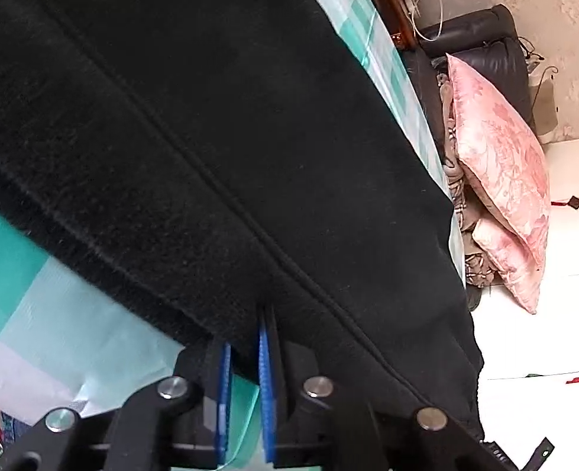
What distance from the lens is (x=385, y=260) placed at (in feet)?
0.820

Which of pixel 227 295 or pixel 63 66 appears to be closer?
pixel 63 66

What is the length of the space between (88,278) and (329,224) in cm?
12.7

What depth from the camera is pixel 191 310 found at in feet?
0.331

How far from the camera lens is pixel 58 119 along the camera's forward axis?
0.229 feet

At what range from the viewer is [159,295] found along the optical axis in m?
0.095

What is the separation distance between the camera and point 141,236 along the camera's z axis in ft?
0.296

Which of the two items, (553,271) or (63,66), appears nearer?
(63,66)

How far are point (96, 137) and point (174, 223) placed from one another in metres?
0.032

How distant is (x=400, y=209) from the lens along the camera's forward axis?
291 mm

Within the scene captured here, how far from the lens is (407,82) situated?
0.545 meters

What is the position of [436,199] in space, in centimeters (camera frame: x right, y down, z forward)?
(16.1, -3.8, 37.4)

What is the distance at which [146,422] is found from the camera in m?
0.059

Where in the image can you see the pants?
(130, 75)

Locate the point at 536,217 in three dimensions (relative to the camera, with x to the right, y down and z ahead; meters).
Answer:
(0.772, -0.049, 0.941)

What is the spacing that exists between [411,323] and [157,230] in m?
0.252

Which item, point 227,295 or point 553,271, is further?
point 553,271

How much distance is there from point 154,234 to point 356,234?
14.1 cm
